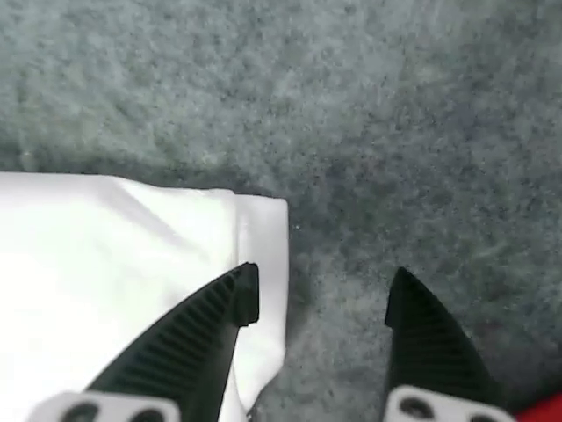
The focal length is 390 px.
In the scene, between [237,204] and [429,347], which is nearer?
[429,347]

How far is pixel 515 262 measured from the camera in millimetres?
148

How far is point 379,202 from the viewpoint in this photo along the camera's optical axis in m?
0.14

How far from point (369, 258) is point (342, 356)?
4.1cm

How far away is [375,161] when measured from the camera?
137 mm

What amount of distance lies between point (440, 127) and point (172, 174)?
0.09 m

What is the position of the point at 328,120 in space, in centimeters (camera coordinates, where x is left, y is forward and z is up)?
(-1.3, 13.3, 3.0)

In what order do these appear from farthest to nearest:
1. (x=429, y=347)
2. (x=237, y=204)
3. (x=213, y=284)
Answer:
(x=237, y=204) > (x=213, y=284) > (x=429, y=347)

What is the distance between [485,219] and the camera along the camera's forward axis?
144mm

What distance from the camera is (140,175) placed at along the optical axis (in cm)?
13.3

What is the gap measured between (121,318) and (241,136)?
0.08 metres

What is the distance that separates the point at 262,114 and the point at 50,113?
2.66 inches

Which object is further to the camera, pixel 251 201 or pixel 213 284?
pixel 251 201

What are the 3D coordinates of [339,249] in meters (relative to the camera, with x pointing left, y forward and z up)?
(-0.018, 0.144, -0.014)

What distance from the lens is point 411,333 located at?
0.10 m

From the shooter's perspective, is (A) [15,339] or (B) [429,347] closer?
(B) [429,347]

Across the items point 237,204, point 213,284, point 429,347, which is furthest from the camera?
point 237,204

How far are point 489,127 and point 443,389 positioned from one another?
3.70 inches

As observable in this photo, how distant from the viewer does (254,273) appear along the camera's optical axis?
0.12 meters

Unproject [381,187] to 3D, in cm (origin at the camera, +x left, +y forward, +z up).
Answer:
(-3.2, 13.9, 0.8)

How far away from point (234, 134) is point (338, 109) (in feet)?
0.12

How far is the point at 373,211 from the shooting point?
0.463 ft

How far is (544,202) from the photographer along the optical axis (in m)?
0.14
